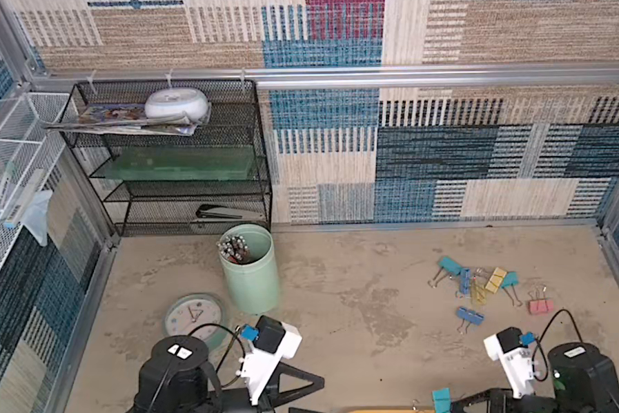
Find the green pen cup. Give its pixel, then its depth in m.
(248, 251), 0.964 m
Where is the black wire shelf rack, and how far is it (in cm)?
(161, 157), 102.2 cm
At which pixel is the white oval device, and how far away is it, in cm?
(165, 104), 91.2 cm
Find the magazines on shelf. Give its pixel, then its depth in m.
(116, 117), 0.936 m
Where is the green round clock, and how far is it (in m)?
(188, 312), 1.044 m
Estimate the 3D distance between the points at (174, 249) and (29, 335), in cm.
34.8
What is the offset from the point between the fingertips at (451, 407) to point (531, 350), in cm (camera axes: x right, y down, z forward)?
9.4, -8.8, -5.3
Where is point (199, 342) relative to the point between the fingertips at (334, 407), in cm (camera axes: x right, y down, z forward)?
-14.1, -8.9, -8.8
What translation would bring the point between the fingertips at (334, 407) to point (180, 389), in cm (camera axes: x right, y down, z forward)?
-15.3, -4.5, -11.4
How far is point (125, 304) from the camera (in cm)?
109.9
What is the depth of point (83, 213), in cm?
116.9
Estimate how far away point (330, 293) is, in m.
1.114
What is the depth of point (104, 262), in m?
1.237
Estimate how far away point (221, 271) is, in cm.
100.5
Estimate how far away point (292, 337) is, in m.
0.582
